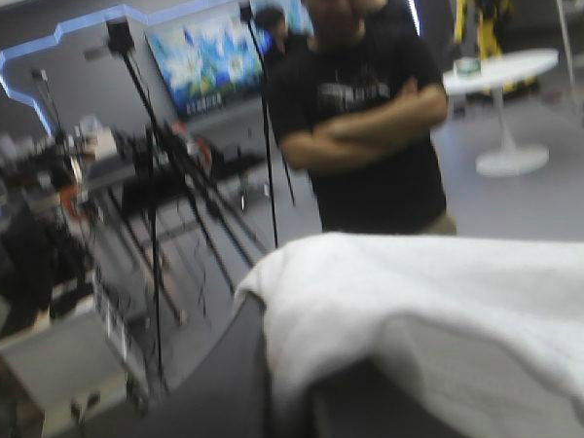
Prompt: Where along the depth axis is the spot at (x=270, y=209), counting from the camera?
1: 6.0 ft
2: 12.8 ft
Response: 2

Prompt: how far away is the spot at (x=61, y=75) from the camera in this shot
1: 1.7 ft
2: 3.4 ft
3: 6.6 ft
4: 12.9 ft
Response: 4

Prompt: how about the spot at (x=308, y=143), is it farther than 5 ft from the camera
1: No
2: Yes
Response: 1

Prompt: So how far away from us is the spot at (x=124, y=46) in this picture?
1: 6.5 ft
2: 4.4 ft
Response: 1

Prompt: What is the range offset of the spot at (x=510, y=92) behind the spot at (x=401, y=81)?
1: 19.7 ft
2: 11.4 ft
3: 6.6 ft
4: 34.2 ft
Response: 2

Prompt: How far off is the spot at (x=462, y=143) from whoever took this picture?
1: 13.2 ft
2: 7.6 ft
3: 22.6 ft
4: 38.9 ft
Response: 1

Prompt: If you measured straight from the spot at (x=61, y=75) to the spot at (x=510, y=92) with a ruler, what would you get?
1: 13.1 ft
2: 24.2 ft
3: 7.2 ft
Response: 1

